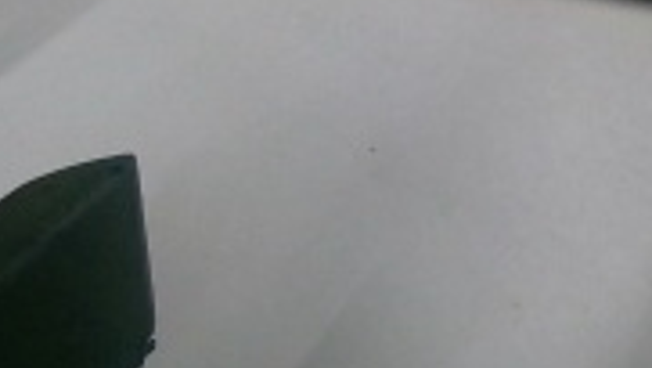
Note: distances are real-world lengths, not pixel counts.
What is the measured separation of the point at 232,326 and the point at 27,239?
0.064m

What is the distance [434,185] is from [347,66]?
0.033 metres

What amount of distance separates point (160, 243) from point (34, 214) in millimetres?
63

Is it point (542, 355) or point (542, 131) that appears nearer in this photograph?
point (542, 355)

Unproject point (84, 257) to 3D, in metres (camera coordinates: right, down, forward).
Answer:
(-0.023, 0.007, 0.080)

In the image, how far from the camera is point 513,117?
15.3cm

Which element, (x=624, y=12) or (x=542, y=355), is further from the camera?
(x=624, y=12)

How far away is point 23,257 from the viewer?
72 millimetres

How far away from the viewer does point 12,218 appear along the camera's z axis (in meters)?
0.079

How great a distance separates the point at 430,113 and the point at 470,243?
1.16 inches

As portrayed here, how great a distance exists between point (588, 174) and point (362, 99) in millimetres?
47

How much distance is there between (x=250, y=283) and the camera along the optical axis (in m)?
0.138

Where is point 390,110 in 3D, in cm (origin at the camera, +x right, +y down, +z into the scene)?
(1.3, -1.5, 15.5)

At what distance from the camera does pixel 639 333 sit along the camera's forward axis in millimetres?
128

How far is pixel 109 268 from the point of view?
0.085m

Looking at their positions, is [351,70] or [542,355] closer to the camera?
[542,355]

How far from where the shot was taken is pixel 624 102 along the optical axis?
15.3 cm

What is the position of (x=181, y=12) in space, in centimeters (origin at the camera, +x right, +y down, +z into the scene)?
(-3.0, -3.7, 17.1)

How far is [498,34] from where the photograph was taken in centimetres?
16.4

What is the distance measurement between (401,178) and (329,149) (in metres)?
0.015

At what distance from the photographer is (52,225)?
77 mm
